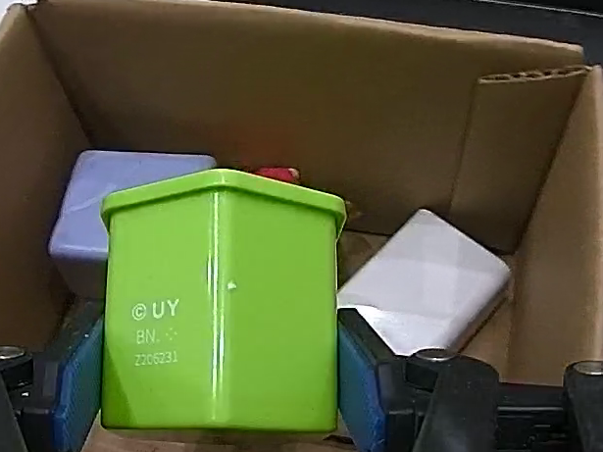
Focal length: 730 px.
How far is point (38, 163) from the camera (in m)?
0.206
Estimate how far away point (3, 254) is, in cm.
19.3
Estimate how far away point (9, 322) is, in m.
0.198
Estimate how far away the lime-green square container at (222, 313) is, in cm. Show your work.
Real size: about 4.4 cm
Opposite edges: (219, 433), (224, 169)
Apparent size = sqrt((224 - 219)^2 + (433 - 169)^2) = 264 px
Depth = focal length * real size / apparent size = 730 * 4.4 / 264 = 12.2 cm
